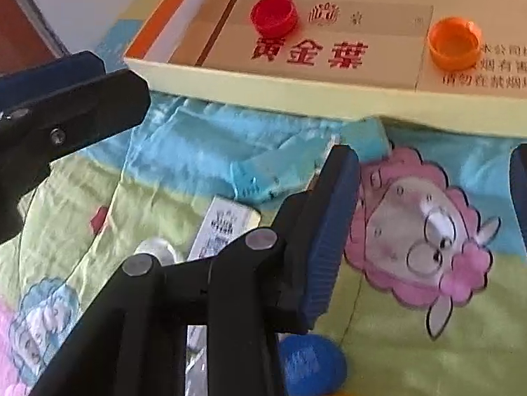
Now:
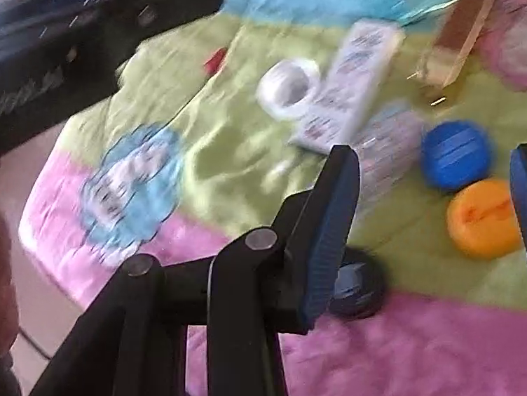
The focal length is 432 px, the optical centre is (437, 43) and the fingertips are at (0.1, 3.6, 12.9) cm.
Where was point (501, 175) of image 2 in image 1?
[352, 388]
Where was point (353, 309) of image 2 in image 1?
out of view
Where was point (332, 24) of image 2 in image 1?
[197, 192]
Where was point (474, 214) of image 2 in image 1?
out of view
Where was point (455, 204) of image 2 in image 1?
out of view
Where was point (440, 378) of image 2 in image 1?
out of view
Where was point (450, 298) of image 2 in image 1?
out of view
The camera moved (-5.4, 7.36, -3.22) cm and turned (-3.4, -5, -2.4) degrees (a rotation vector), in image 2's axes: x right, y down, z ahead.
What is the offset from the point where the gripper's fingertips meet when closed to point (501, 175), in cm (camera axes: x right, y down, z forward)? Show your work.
In image 1: (352, 388)
Lens distortion: too large to triangulate
Estimated depth ≈ 17.6 cm
Right of the camera ≈ 2.7 cm
Down from the camera ≈ 5.6 cm
From the fingertips = (right, down, depth) − fingertips = (2.7, 5.6, 17.6) − (0.1, 3.6, 12.9) = (2.6, 2.0, 4.7) cm
Is that point where the fingertips would close? no
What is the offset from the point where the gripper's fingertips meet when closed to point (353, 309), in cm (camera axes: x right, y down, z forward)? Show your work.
In image 1: out of view, so can't triangulate
Estimated depth ≈ 13.5 cm
Right of the camera ≈ -3.1 cm
Down from the camera ≈ 9.7 cm
From the fingertips = (right, down, depth) − fingertips = (-3.1, 9.7, 13.5) − (0.1, 3.6, 12.9) = (-3.2, 6.1, 0.6) cm
Is that point where the fingertips would close? no
